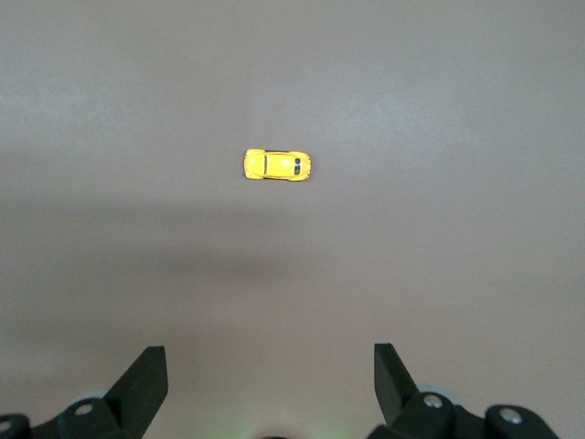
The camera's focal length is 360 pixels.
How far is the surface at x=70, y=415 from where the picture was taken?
10.1 cm

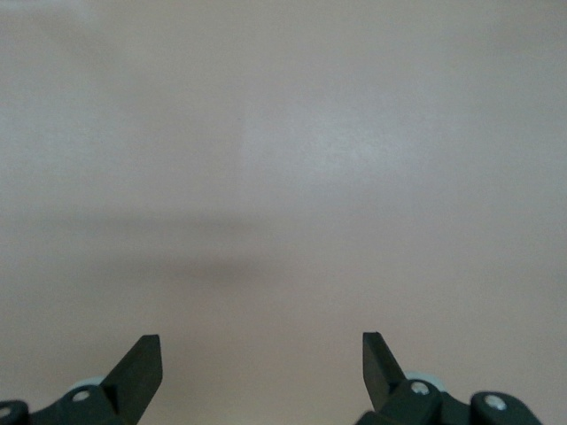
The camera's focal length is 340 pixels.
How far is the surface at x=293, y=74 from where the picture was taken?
59.1 cm

